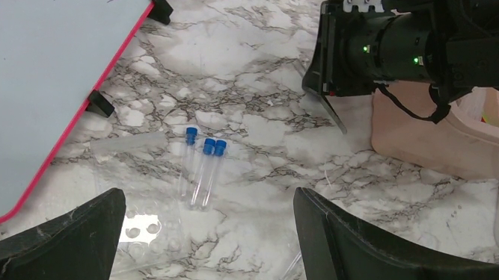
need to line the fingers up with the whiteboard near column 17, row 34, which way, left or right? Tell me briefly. The whiteboard? left.
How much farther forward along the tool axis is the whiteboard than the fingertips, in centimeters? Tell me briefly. 18 cm from the fingertips.
